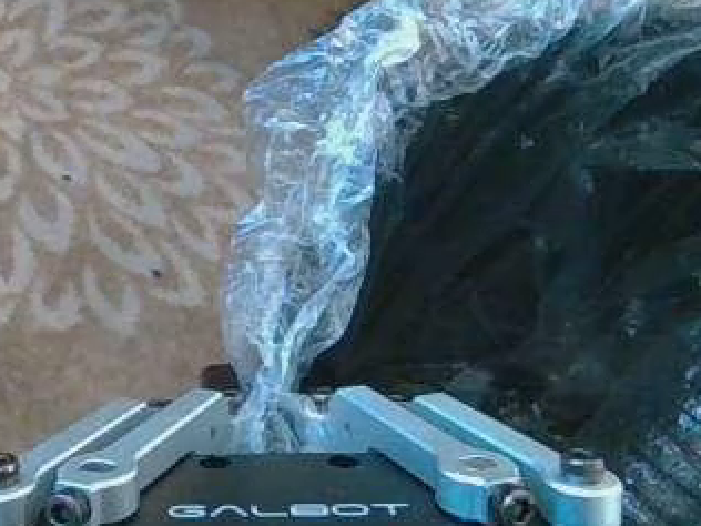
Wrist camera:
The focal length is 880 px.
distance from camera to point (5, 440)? 0.472m.
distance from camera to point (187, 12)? 0.762m.
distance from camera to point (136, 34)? 0.711m.
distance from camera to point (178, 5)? 0.763m.
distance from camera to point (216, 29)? 0.770m.
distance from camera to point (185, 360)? 0.565m.
